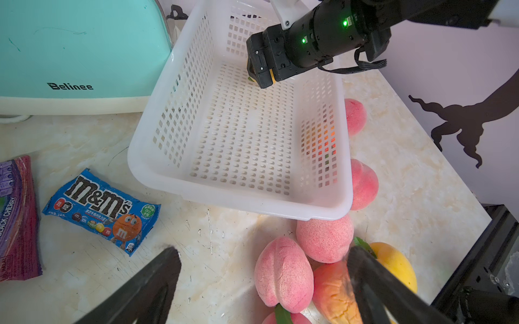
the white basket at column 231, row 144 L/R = left
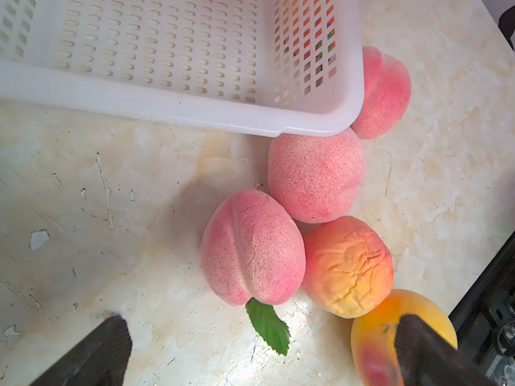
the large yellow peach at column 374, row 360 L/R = right
